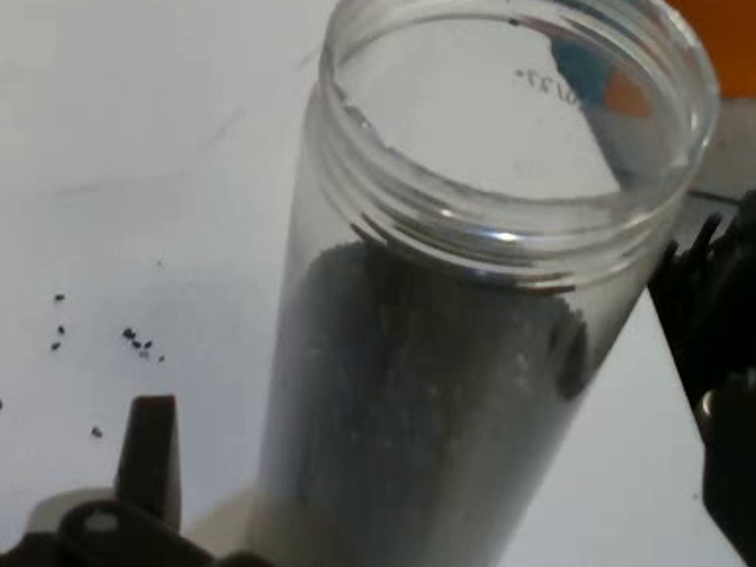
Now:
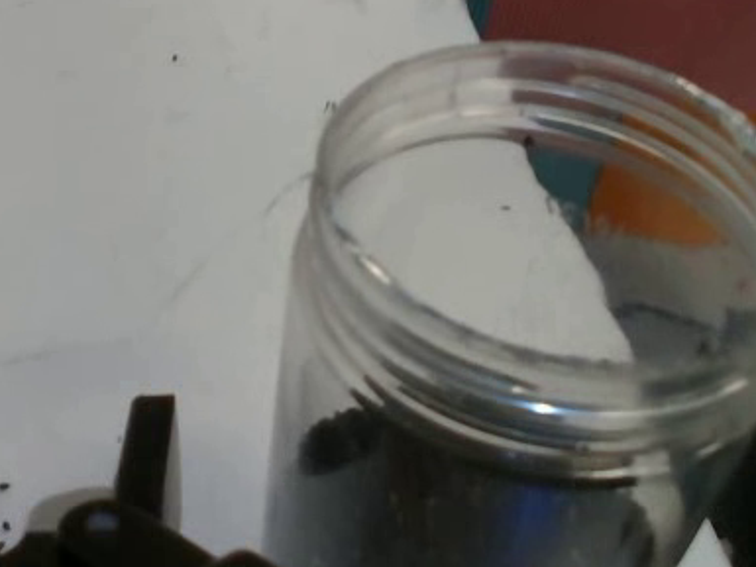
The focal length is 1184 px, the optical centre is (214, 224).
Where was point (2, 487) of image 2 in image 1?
[58, 298]
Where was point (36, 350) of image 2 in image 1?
[89, 182]
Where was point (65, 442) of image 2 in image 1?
[113, 262]
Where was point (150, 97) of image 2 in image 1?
out of view
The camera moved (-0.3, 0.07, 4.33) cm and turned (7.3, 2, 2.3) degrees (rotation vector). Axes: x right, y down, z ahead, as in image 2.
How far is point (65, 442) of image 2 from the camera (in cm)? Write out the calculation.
In image 1: (113, 262)
Lens distortion: small
With the camera's turn undone = (113, 262) rotated by (-7.3, -2, -2.3) degrees = (74, 420)
Shift in y = 420 - 442 = -22 px
Pixels from centre = 420 - 224 = 196 px
Depth = (focal length * move down - pixels from centre * move ahead) / shift = (1184 * 0.07 - 196 * 4.33) / (-22) = (82.88 - 848.68) / (-22) = -765.8 / (-22) = 34.8 cm
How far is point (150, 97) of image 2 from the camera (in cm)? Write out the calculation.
In image 1: out of view, so can't triangulate
Estimated depth ~ 45.7 cm
